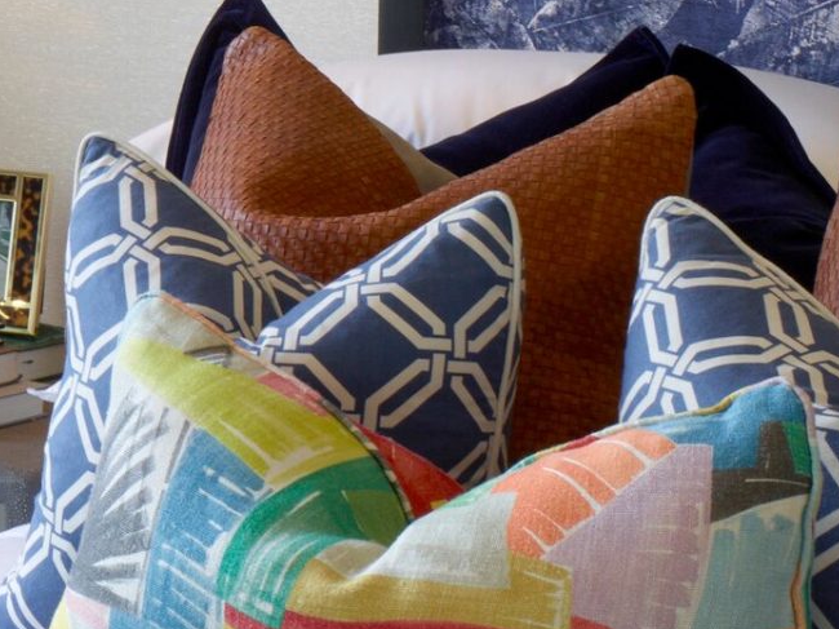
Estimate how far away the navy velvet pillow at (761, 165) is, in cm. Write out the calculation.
Edge pixels: (677, 46), (810, 288)
Actual size ≈ 21.4 cm
Size in pixels = √((810 − 677)² + (288 − 46)²) = 276 px
Focal length ≈ 2570 px
Depth = focal length × actual size ÷ size in pixels = 2570 × 21.4 ÷ 276 = 199.3 cm
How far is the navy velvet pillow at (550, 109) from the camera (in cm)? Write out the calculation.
Edge pixels: (445, 169), (663, 44)
Actual size ≈ 20.5 cm
Size in pixels = √((663 − 445)² + (169 − 44)²) = 251 px
Depth = focal length × actual size ÷ size in pixels = 2570 × 20.5 ÷ 251 = 209.9 cm
